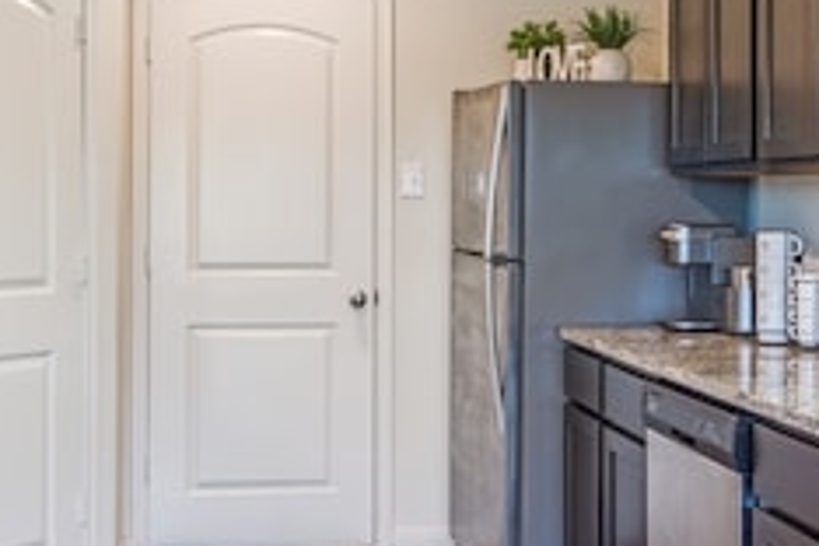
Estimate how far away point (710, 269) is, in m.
4.08
